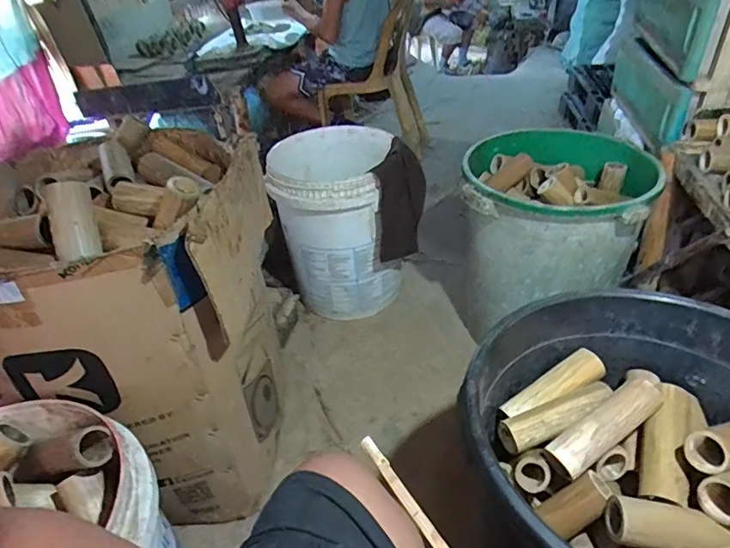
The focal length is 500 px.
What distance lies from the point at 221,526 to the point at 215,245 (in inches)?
27.85

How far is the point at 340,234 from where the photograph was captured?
1.40 m

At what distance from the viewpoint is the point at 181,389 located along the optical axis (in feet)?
2.77

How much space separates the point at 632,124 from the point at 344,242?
0.94 metres

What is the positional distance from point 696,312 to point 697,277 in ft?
2.24

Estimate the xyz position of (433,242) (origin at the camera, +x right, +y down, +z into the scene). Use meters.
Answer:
(0.307, -0.141, 2.224)

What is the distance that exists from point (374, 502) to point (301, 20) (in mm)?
2449

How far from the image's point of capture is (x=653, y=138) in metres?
1.38

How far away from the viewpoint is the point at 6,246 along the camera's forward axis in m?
0.77

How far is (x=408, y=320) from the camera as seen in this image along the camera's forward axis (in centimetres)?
155.5

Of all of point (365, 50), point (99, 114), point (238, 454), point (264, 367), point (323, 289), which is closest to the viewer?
point (238, 454)

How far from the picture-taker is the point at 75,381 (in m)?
0.77

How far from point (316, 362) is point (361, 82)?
1.56 m

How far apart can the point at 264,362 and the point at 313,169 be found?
77.2 centimetres

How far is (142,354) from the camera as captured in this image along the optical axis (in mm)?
787

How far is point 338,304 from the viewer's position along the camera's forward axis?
1.55 meters

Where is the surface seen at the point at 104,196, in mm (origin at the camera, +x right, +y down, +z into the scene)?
(-472, -141, 897)

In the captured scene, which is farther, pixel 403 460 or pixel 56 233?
pixel 403 460

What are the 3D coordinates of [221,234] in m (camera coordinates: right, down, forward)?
(-0.238, -0.066, 0.818)

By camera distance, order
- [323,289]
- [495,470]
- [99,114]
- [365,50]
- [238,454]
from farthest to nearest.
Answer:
[365,50] → [99,114] → [323,289] → [238,454] → [495,470]

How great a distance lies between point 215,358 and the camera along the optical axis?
858 mm

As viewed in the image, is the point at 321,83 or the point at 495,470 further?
the point at 321,83

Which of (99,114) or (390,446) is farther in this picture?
(99,114)
